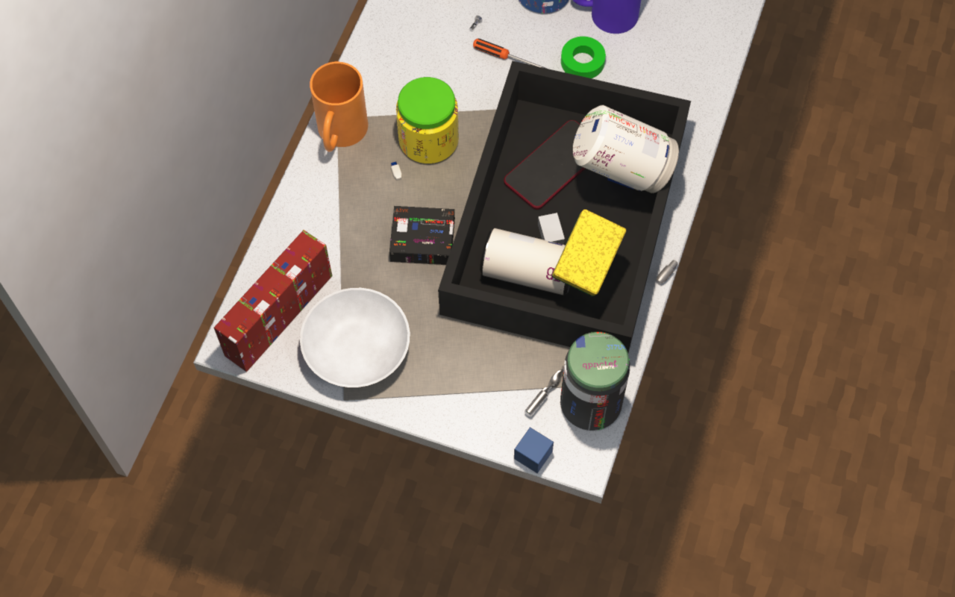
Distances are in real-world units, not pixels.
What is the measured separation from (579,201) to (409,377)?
358 millimetres

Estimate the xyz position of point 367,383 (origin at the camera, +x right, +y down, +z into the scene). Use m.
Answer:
(-0.143, 0.111, 1.878)

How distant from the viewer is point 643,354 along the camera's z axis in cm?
193.7

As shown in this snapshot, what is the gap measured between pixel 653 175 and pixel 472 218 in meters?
0.250

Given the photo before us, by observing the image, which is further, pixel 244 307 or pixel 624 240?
pixel 624 240

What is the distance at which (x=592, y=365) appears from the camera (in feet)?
5.813

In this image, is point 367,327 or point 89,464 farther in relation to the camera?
point 89,464

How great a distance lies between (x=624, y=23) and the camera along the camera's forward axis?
2154 mm

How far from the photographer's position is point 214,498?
254.3 centimetres

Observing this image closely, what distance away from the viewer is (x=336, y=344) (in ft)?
6.357

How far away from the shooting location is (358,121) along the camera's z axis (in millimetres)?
2044

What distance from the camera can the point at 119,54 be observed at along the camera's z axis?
202.4 cm

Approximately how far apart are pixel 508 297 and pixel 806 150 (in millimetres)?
1186

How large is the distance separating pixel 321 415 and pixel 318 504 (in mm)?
168

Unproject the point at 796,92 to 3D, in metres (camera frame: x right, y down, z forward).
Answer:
(0.646, -0.418, 2.925)

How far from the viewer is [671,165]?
193.8cm
